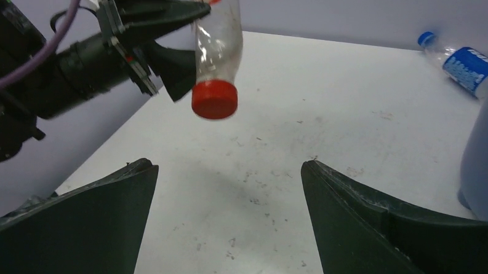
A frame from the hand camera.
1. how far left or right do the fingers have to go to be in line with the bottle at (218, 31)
The side-to-side move that centers the gripper on the bottle at (218, 31) is 0.010 metres to the left.
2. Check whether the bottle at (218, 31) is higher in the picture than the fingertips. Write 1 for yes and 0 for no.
1.
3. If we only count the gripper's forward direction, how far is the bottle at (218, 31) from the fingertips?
The remaining forward travel before the fingers are even with the bottle at (218, 31) is 0.141 metres.
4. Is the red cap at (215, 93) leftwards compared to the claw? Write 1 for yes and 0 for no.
1
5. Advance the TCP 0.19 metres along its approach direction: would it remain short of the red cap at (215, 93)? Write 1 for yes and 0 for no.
0
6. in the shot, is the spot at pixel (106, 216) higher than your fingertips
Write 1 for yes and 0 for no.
0.
